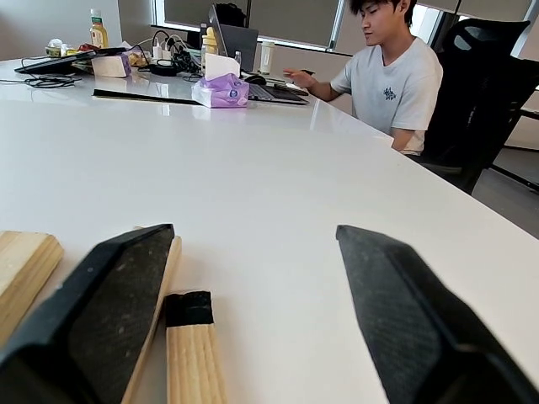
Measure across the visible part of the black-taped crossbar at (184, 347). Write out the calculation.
Real size ~ 2.2 cm
Endpoints: (166, 348), (216, 347)
Size in pixels = sqrt((216 - 166)**2 + (348 - 347)**2) = 50 px
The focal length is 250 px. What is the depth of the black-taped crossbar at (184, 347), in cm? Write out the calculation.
Depth = focal length * real size / size in pixels = 250 * 2.2 / 50 = 11.0 cm
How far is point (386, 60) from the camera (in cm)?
92.5
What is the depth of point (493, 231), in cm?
27.9
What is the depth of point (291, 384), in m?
0.125
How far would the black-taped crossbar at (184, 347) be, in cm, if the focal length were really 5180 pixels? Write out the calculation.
Depth = focal length * real size / size in pixels = 5180 * 2.2 / 50 = 227.9 cm
